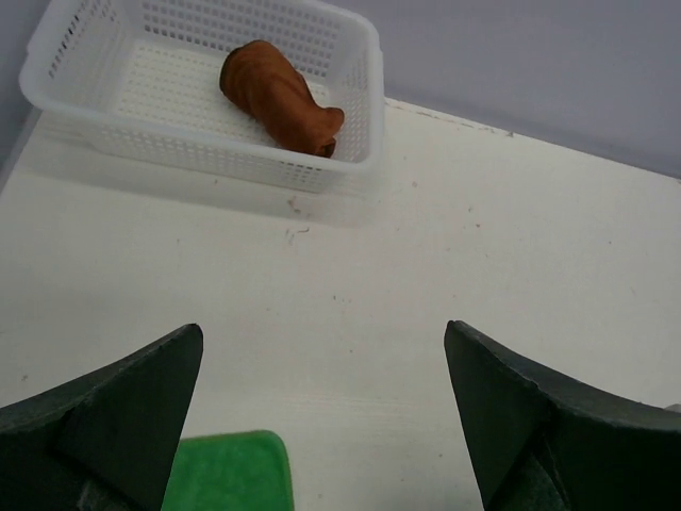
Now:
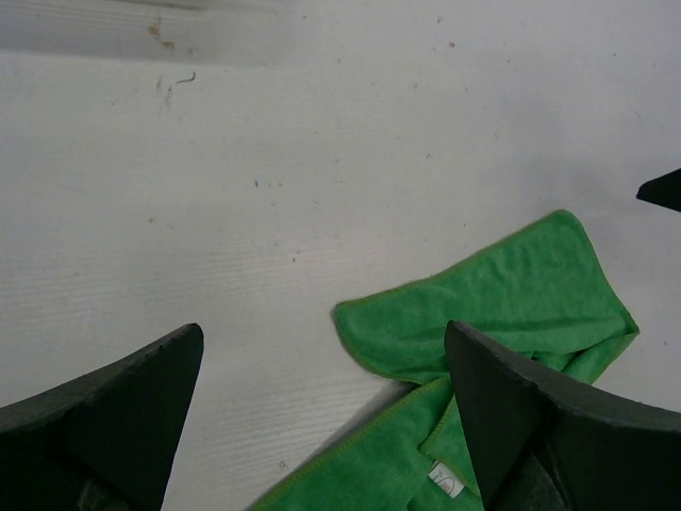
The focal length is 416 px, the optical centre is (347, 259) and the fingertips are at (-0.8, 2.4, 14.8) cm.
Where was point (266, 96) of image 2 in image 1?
[349, 245]
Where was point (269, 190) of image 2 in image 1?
[342, 303]
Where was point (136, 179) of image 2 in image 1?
[264, 284]
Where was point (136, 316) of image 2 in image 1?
[247, 367]
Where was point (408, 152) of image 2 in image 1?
[438, 292]
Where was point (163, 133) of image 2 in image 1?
[284, 260]
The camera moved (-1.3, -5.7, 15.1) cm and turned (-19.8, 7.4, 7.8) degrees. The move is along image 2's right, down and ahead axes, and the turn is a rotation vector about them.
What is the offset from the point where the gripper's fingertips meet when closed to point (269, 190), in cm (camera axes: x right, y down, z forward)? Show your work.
In image 1: (342, 303)
Lens distortion: small
Corrected for the turn = (342, 303) rotated by (19.8, -7.4, -7.8) degrees = (283, 161)
Shift in y = 161 - 190 = -29 px
Pixels from centre = 161 - 259 = -98 px
Depth = (focal length * move down - pixels from centre * move ahead) / shift = (416 * (-5.7) - (-98) * 15.1) / (-29) = (-2371.2 - (-1479.8)) / (-29) = -891.4 / (-29) = 30.7 cm
Right of the camera = (x - centre x) * depth / focal length = (269 - 347) * 30.7 / 416 = -5.8 cm
Down from the camera = (y - centre y) * depth / focal length = (190 - 259) * 30.7 / 416 = -5.1 cm
Offset = (right, down, depth) - fingertips = (-5.8, -5.1, 30.7) - (-0.8, 2.4, 14.8) = (-5.0, -7.5, 15.9) cm
Between the fingers? no
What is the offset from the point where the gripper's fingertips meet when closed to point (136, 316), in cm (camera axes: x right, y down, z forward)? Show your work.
In image 1: (247, 367)
Lens distortion: small
Corrected for the turn = (247, 367) rotated by (19.8, -7.4, -7.8) degrees = (198, 239)
Shift in y = 239 - 316 = -77 px
Pixels from centre = 239 - 259 = -20 px
Depth = (focal length * move down - pixels from centre * move ahead) / shift = (416 * (-5.7) - (-20) * 15.1) / (-77) = (-2371.2 - (-302)) / (-77) = -2069.2 / (-77) = 26.9 cm
Right of the camera ≈ -13.8 cm
Down from the camera ≈ 3.8 cm
Offset = (right, down, depth) - fingertips = (-13.8, 3.8, 26.9) - (-0.8, 2.4, 14.8) = (-13.0, 1.4, 12.1) cm
Between the fingers? no
